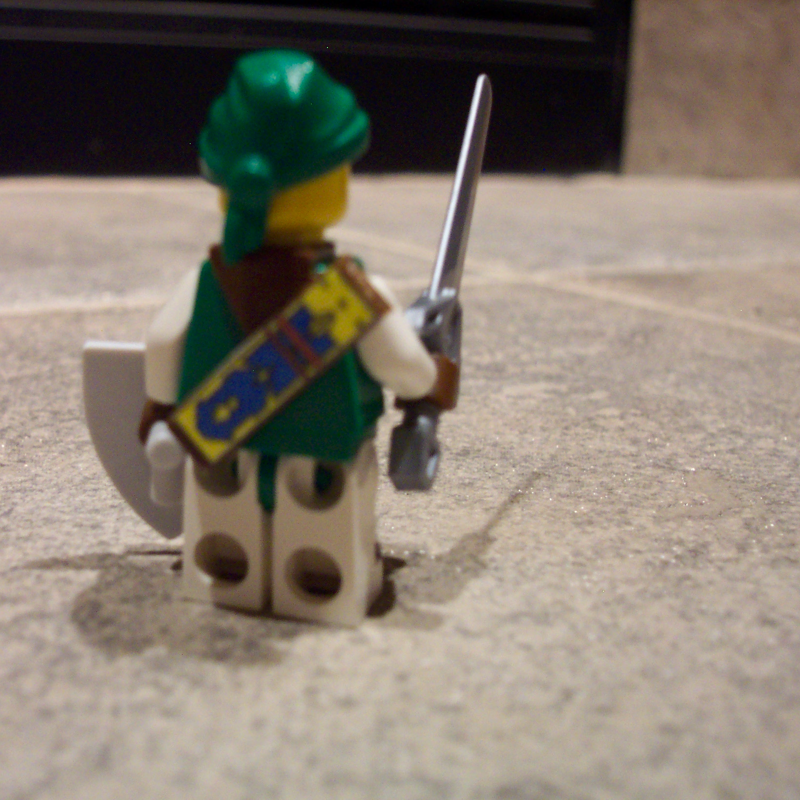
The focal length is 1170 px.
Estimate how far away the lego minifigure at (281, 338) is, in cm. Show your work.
Edges: (345, 86), (210, 602)
True size ≈ 4.4 cm
Size in the image = sqrt((345 - 210)^2 + (602 - 86)^2) = 533 px
Distance from the camera = focal length * true size / size in the image = 1170 * 4.4 / 533 = 9.7 cm
